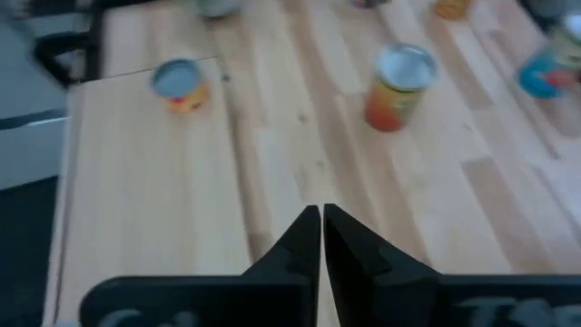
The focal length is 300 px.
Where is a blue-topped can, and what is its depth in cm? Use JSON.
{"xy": [549, 73], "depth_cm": 39.4}
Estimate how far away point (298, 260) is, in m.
0.065
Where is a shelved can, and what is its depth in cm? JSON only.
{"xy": [404, 64], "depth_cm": 34.0}
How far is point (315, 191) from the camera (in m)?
0.382
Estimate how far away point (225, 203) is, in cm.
33.2
